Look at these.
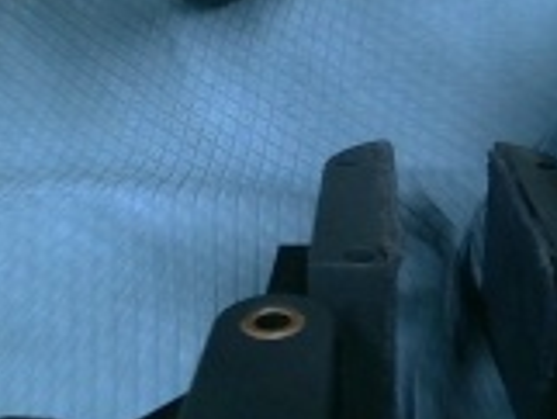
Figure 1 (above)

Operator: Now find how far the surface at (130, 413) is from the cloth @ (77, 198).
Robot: Going straight from the cloth @ (77, 198) to the surface at (130, 413) covers 3.4 cm.
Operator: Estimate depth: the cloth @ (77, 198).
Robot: The cloth @ (77, 198) lies at roughly 11.9 cm from the camera.
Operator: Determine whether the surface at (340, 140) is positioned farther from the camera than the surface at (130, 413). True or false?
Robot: true
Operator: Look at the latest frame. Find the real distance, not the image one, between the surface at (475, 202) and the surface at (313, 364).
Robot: A straight line from the surface at (475, 202) to the surface at (313, 364) would be 6.0 cm long.
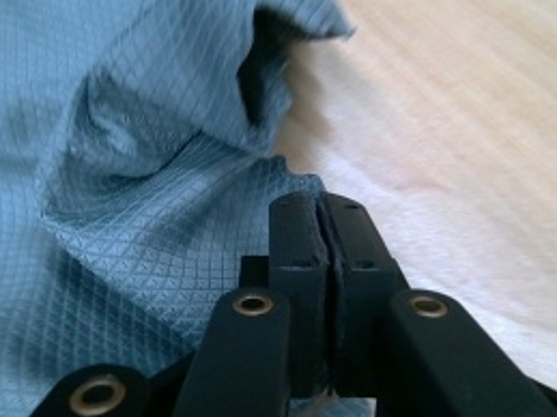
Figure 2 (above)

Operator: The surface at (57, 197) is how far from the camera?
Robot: Measured from the camera, the surface at (57, 197) is 10.5 cm away.
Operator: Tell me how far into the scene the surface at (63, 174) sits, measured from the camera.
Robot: The distance between the lens and the surface at (63, 174) is 10.7 cm.
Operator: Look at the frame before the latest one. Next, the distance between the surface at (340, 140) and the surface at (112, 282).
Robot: Straight-line distance, the surface at (340, 140) to the surface at (112, 282): 4.3 cm.
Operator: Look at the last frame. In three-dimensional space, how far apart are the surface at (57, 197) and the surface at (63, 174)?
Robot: From the surface at (57, 197) to the surface at (63, 174) it is 0.5 cm.
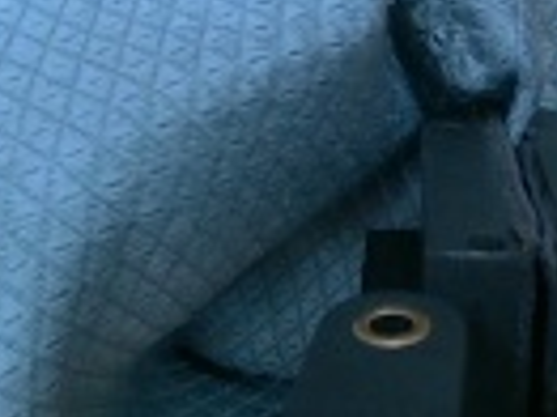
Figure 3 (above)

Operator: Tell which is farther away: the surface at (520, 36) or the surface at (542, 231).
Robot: For the surface at (520, 36) versus the surface at (542, 231), the deeper object is the surface at (520, 36).
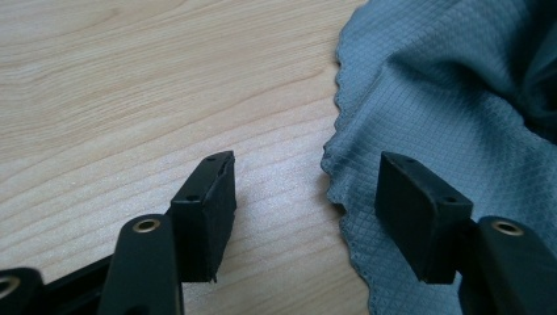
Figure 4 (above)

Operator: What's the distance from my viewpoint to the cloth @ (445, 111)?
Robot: The cloth @ (445, 111) appears at a camera distance of 11.7 cm.
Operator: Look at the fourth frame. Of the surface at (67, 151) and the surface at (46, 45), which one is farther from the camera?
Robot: Depth comparison of the surface at (46, 45) and the surface at (67, 151): the farther is the surface at (46, 45).
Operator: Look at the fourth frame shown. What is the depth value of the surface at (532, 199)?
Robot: The distance between the camera and the surface at (532, 199) comes out to 9.4 cm.
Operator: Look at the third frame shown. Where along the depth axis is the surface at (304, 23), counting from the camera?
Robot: The depth of the surface at (304, 23) is 9.6 cm.
